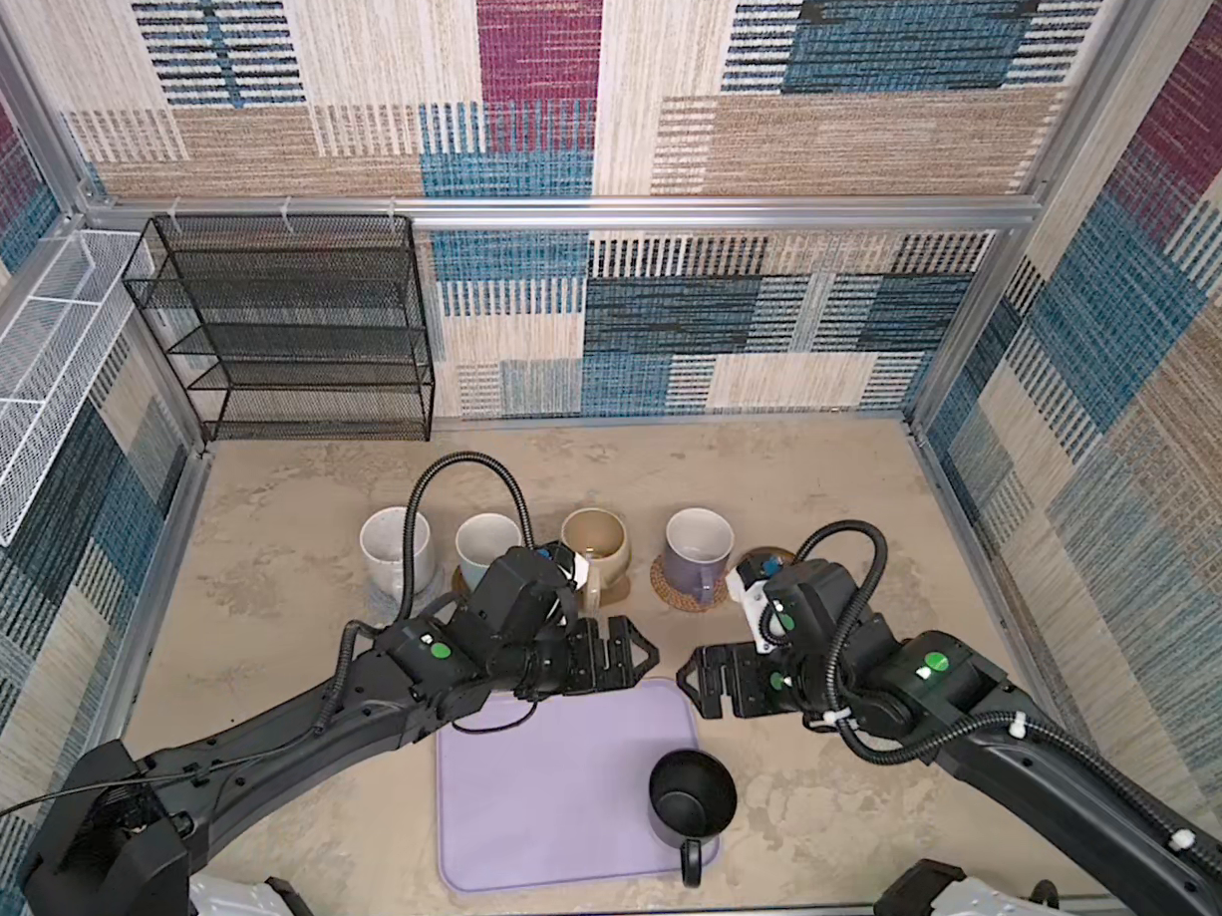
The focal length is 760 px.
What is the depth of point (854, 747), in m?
0.545
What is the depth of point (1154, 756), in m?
0.817
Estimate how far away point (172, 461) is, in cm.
120.8
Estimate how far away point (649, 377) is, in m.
1.212
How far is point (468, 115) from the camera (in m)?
0.878
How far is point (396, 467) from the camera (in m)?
1.172
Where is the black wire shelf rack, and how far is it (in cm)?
(271, 327), 111.5 cm
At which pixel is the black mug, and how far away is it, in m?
(693, 794), 0.838 m
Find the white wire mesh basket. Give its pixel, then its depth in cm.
(40, 364), 81.4 cm
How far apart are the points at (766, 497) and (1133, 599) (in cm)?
44.3
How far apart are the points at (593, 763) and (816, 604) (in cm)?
39.4
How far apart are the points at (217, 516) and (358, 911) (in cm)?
59.6
